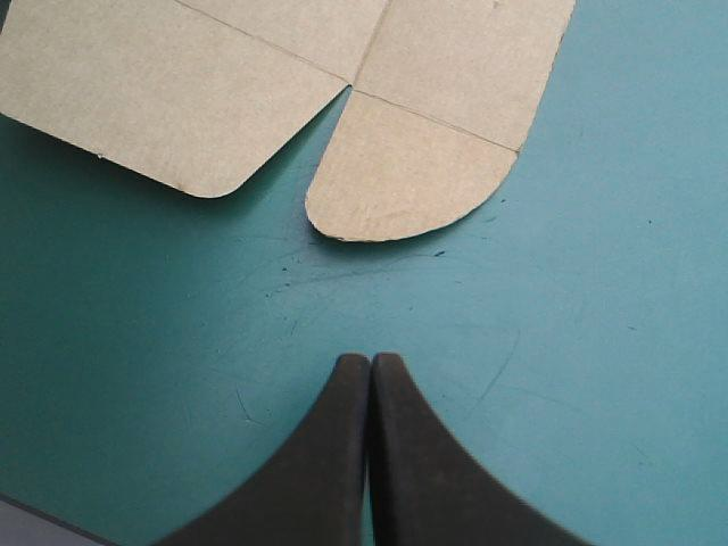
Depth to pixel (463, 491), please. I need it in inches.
2.8 in
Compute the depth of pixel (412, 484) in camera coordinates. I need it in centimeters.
7.3 cm
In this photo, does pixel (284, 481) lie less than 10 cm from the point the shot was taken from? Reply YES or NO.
YES
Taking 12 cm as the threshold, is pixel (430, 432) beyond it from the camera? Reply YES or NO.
NO
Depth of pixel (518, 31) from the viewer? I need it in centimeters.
25.6 cm
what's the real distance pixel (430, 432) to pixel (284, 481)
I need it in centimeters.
2.5 cm
